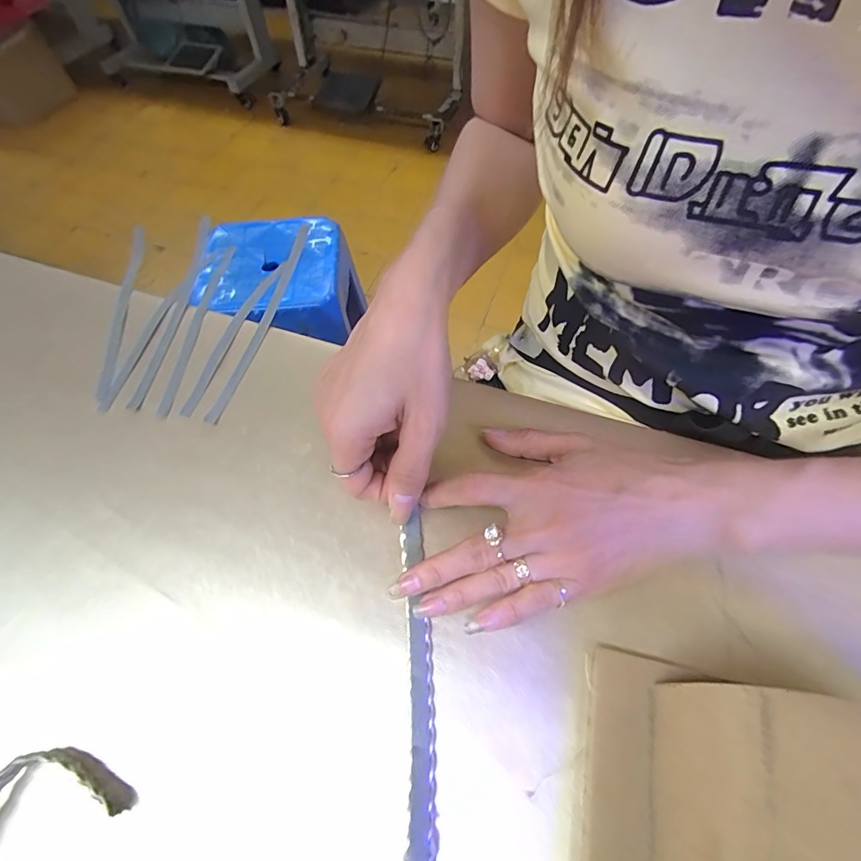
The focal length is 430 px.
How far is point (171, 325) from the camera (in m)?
0.343
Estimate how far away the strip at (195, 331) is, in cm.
33.5
